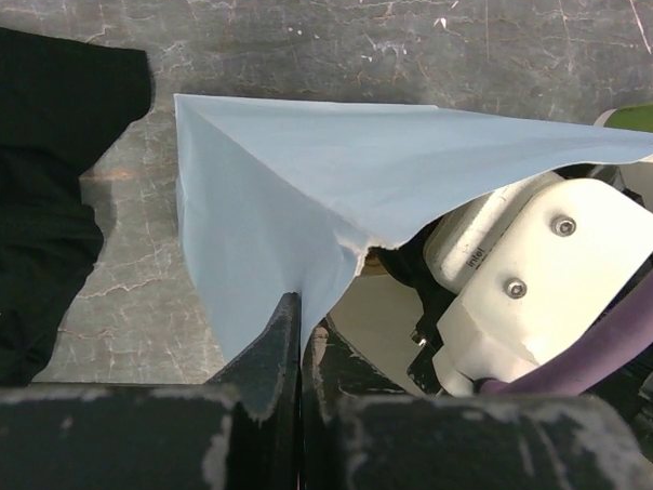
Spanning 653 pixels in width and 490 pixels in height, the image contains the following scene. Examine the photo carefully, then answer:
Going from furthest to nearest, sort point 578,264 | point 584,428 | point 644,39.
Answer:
point 644,39 → point 578,264 → point 584,428

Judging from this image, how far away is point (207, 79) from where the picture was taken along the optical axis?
0.33m

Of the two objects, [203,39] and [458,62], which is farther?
[458,62]

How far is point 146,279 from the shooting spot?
35.1cm

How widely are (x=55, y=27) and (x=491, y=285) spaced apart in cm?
31.2

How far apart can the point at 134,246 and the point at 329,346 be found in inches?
11.12

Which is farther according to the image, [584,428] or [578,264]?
[578,264]

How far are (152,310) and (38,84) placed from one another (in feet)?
0.57

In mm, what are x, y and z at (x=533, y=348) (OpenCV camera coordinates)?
(56, 28, 128)

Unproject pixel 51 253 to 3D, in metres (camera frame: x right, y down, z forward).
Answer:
(-0.169, 0.005, 0.279)

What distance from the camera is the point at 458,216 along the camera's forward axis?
0.14m

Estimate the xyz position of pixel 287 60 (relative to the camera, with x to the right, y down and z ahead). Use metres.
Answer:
(-0.030, -0.139, 0.349)

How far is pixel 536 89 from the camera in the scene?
43.6 centimetres

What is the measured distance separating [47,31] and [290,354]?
30.5cm

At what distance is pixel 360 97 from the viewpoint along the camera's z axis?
37.7cm

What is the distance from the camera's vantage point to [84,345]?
346 millimetres

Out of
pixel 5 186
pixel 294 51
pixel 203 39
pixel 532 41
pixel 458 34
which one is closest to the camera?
pixel 5 186

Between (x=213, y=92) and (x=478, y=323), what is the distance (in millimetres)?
274

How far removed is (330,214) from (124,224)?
0.26 meters

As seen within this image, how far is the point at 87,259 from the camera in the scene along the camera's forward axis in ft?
0.98

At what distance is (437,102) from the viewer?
0.40m

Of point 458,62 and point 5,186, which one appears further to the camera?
point 458,62

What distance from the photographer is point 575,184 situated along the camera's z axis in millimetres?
125
